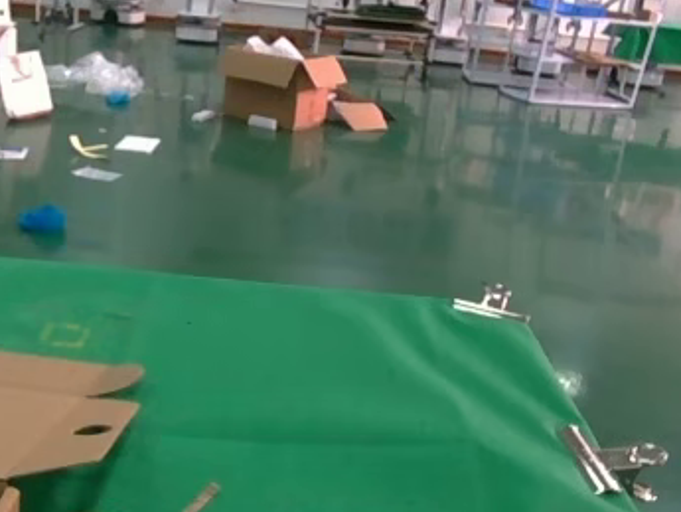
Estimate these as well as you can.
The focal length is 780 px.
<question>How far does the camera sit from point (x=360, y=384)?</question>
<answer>Estimated at 64.8 cm.</answer>
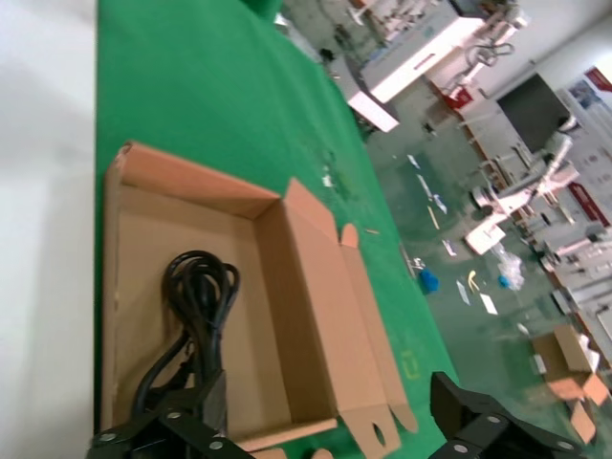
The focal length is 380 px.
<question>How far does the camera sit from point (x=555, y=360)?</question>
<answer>Estimated at 356.7 cm.</answer>
